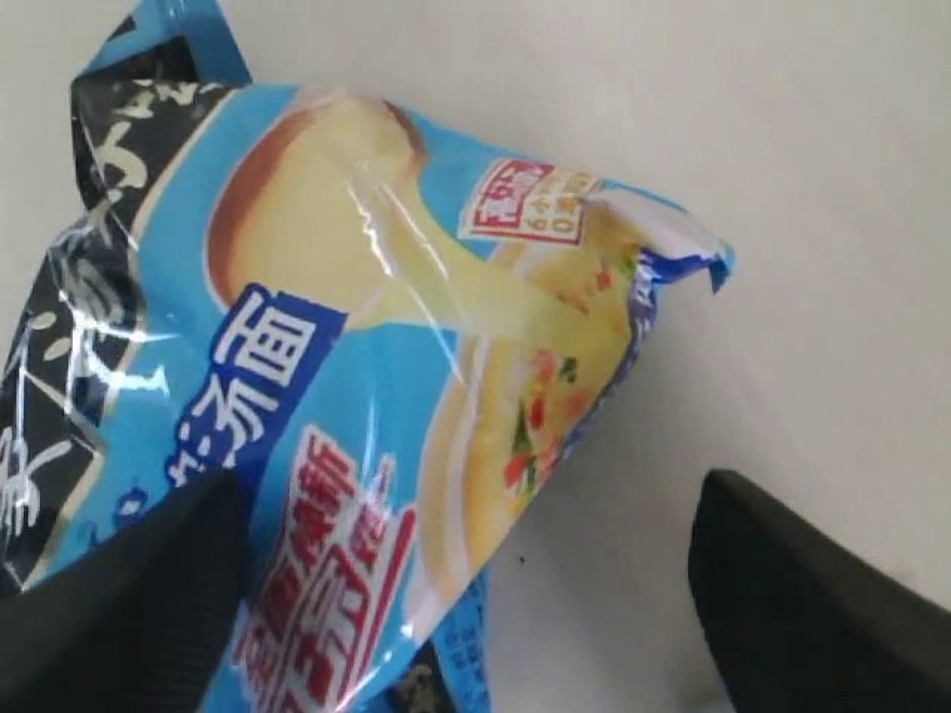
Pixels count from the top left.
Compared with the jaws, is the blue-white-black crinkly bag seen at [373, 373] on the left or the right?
left

